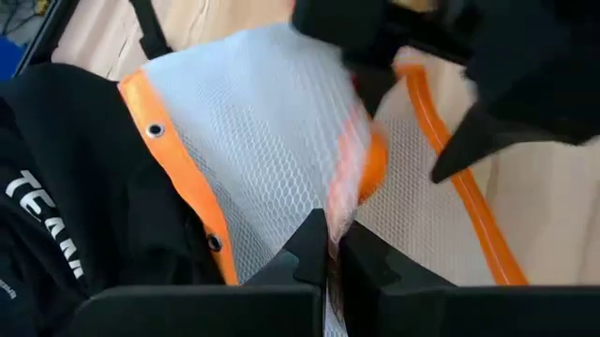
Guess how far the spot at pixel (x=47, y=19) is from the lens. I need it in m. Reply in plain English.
About 0.441 m from the camera.
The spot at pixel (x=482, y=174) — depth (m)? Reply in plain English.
The spot at pixel (x=482, y=174) sits about 0.251 m away.
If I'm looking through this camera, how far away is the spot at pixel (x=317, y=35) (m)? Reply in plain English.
Around 0.135 m.
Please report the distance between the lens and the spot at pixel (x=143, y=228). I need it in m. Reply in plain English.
0.249 m, roughly.
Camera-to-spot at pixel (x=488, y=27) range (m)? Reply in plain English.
Approximately 0.116 m.
